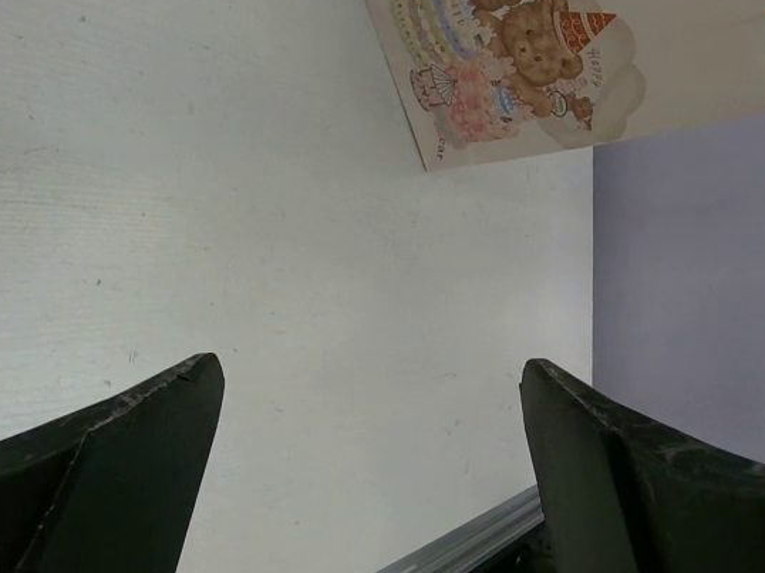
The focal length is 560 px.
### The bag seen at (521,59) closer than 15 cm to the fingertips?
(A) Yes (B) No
(B)

